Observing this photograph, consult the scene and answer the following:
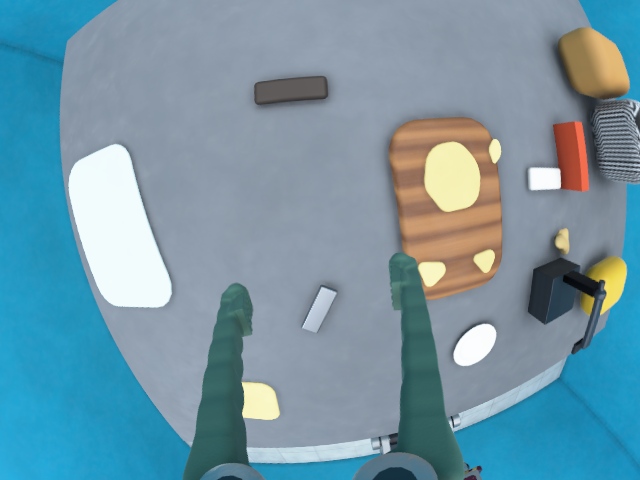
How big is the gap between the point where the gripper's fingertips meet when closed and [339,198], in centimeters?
19.0

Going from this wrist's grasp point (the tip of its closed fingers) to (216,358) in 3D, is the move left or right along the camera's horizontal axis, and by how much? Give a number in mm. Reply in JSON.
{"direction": "left", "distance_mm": 42}

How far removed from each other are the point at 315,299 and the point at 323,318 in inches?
1.35

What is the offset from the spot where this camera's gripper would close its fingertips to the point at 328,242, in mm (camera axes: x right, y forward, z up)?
(13, 180, 27)

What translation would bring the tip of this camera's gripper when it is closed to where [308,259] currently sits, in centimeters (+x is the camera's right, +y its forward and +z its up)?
(-1.5, 18.6, 0.3)

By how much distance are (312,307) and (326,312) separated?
22 millimetres

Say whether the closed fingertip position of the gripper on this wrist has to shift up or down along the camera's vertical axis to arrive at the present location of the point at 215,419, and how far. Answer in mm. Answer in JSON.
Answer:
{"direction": "down", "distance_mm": 23}

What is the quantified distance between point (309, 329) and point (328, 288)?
0.246 feet

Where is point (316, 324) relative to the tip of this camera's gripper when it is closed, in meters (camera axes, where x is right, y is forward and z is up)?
(-0.004, 0.199, -0.098)

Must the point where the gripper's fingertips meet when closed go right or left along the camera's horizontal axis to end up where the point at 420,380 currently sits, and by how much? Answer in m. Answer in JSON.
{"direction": "right", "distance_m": 0.030}

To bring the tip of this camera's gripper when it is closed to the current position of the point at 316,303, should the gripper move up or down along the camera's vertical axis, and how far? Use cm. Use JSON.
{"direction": "down", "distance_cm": 6.2}

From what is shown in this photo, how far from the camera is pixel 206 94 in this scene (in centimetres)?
30.0

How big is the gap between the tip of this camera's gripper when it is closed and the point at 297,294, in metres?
0.207

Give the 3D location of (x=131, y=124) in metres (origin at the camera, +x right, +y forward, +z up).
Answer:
(-0.311, 0.304, 0.191)

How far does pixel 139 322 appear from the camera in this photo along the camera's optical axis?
0.386 m

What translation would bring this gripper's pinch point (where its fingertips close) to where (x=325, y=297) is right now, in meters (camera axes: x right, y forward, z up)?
(0.009, 0.189, -0.053)

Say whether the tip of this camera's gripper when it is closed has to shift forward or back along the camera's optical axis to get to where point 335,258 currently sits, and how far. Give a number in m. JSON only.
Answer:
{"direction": "forward", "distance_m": 0.186}

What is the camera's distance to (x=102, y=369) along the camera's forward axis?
1.064m

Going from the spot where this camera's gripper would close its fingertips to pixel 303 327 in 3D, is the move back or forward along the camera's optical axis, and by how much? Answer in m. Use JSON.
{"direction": "forward", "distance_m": 0.201}

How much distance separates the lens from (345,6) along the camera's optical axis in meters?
0.267
